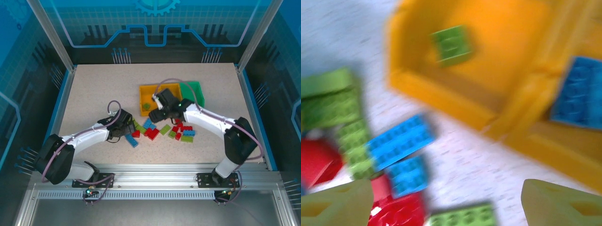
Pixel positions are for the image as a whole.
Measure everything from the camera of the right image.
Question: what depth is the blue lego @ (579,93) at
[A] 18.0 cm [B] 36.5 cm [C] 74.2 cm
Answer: [A] 18.0 cm

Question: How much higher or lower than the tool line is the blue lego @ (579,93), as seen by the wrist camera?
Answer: Up 1.1 cm

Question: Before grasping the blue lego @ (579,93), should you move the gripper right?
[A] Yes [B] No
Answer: [A] Yes

